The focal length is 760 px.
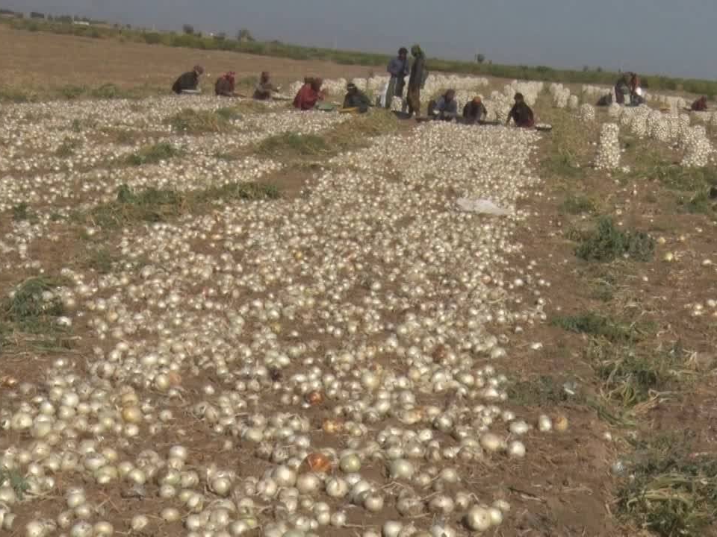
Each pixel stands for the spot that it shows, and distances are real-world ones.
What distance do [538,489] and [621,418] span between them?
1.69m

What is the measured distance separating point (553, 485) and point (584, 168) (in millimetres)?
16299

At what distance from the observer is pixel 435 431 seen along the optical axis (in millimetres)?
6915

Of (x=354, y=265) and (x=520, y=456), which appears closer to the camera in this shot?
(x=520, y=456)

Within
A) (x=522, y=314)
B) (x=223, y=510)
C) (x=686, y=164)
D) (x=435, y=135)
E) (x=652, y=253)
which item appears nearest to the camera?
(x=223, y=510)

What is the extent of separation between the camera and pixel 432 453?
6336 mm

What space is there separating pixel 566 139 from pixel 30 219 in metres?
18.5

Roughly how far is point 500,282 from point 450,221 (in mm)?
3617

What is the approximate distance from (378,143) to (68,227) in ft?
41.6

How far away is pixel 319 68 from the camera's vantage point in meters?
68.3

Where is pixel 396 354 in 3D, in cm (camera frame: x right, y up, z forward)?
(43, -96, 843)

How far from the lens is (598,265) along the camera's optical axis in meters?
12.1

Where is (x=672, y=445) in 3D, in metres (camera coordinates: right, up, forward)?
(2.87, -1.62, 6.78)

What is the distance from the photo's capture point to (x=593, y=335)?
30.4 feet

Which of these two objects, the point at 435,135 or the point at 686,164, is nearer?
the point at 686,164

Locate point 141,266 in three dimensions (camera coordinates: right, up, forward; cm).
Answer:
(-301, 3, 1067)

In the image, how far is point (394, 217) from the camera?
1445cm

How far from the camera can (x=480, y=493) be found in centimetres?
593

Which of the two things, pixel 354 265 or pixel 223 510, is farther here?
pixel 354 265

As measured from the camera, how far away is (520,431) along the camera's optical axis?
22.4 feet

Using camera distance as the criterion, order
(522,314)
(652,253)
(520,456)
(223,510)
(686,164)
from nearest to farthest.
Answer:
(223,510)
(520,456)
(522,314)
(652,253)
(686,164)

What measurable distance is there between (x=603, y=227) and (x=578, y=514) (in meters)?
8.65

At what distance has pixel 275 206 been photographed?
577 inches
